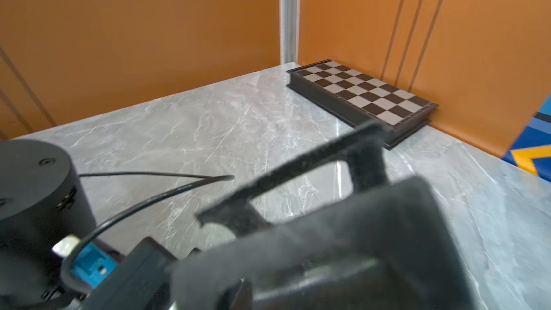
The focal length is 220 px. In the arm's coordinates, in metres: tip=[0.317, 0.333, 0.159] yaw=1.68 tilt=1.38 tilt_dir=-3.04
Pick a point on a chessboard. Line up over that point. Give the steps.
Chessboard: at (357, 97)
Where the gripper would land: below the picture
Gap right in the picture ≈ 0.130 m
Gap up in the picture ≈ 0.385 m
Picture right, in the arm's axes = (cos(yaw), sin(yaw)) = (cos(1.68), sin(1.68)) = (-0.109, 0.994)
Picture up, in the arm's axes = (-sin(yaw), cos(yaw)) = (-0.994, -0.109)
Move = gap right × picture right + gap up × picture up = 0.130 × (-0.109, 0.994) + 0.385 × (-0.994, -0.109) = (-0.397, 0.087) m
Goal = tip + move = (0.317, 0.333) + (-0.397, 0.087) = (-0.080, 0.420) m
Length of the move = √((-0.397)² + 0.087²) = 0.406 m
Already lined up (within 0.02 m)? 0.406 ≥ 0.02, so no
